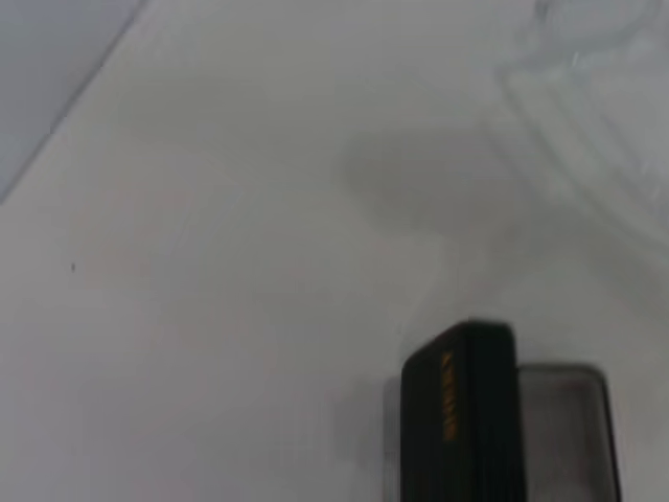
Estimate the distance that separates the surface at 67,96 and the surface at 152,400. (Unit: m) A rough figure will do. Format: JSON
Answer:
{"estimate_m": 0.22}
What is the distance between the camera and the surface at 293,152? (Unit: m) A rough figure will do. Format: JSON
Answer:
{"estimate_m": 0.41}
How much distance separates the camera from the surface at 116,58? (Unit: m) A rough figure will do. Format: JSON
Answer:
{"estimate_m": 0.44}
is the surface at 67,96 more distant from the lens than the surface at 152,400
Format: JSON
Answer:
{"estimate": true}
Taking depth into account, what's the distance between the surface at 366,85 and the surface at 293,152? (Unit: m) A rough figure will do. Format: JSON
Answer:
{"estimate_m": 0.07}
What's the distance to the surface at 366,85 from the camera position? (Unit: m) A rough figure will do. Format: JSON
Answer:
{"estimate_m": 0.42}
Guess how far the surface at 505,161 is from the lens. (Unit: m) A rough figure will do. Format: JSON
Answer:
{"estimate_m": 0.39}
